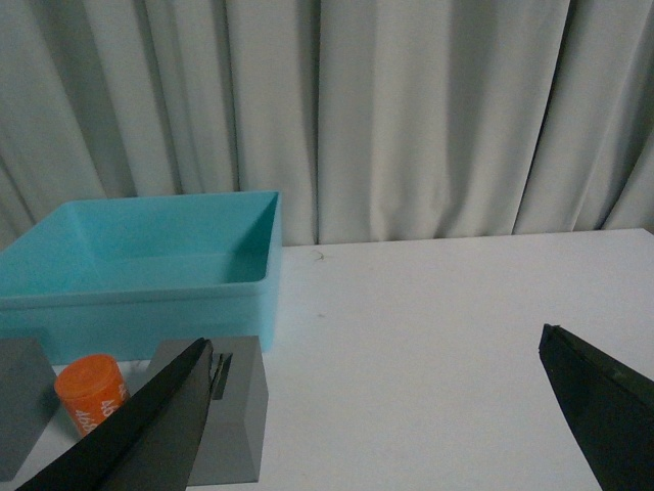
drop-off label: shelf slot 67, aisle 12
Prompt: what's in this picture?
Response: A white table with an open teal bin, an orange cylinder and two grey blocks on it, with dark gripper fingers in the foreground.

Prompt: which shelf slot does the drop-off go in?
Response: Slot 67

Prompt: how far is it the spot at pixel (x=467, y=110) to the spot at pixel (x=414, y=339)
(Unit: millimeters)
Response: 318

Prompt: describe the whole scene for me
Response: A white tabletop stands in front of pale grey curtains, with its right side mostly clear. On the left, an open teal bin sits behind two grey blocks with an orange cylinder between them. Two black gripper fingers reach in from the lower left and right edges.

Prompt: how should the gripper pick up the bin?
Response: Pinch one wall at the rim

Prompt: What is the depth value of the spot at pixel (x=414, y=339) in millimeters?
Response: 474

